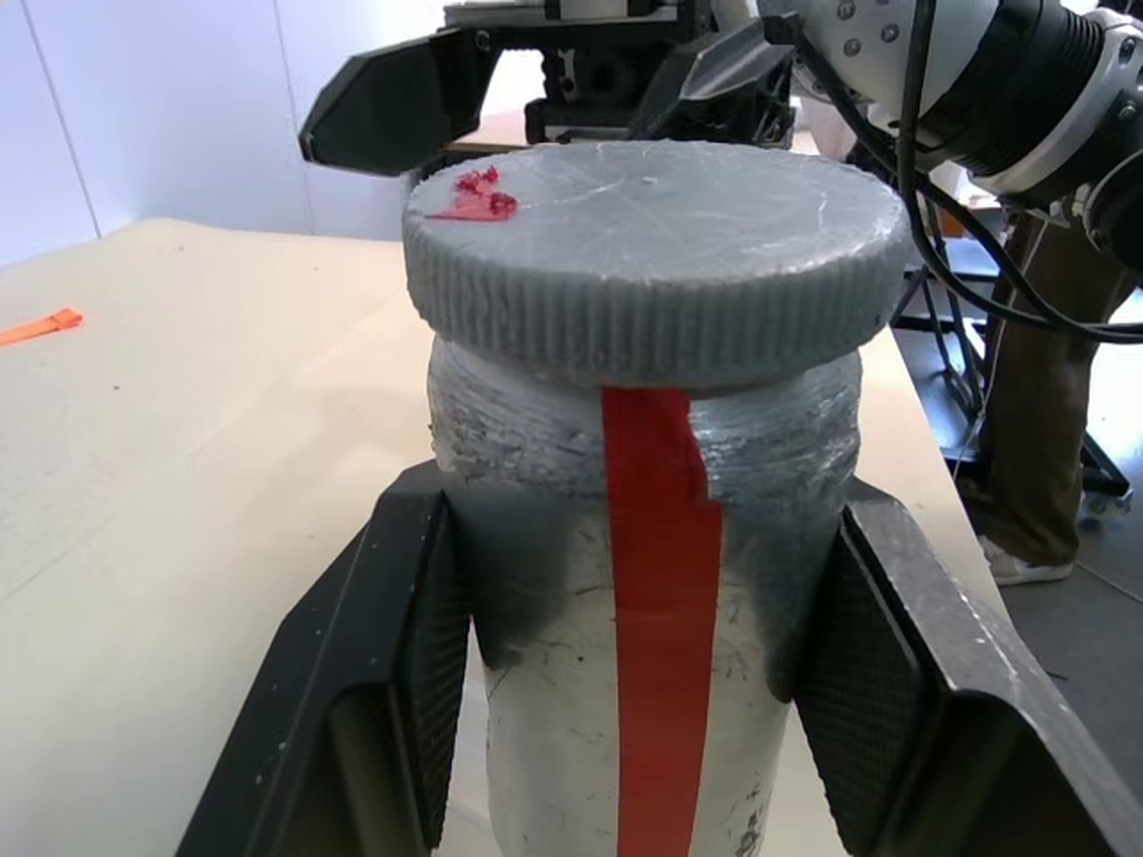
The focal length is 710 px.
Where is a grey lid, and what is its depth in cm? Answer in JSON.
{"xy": [645, 286], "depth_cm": 5.5}
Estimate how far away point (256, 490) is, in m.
0.351
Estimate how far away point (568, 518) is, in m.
0.064
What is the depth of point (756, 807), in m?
0.091
